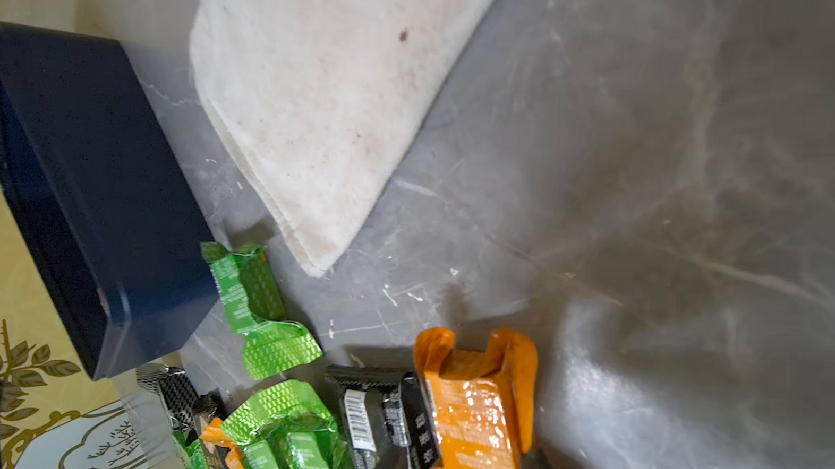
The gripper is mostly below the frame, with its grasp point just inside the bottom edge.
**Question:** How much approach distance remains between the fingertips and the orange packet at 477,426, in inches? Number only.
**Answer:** 0.9

